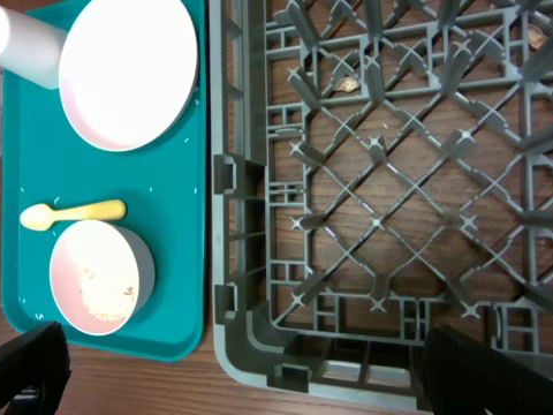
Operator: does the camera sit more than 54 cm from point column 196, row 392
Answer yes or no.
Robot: no
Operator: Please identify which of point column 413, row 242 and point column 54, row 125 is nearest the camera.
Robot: Point column 413, row 242 is closer.
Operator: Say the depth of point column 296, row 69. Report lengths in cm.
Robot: I'd say 26.0 cm.
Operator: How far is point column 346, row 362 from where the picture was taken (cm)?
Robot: Looks like 28.1 cm.
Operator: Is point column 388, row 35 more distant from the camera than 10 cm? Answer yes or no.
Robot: yes
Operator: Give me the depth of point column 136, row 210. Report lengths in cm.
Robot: About 40.8 cm.
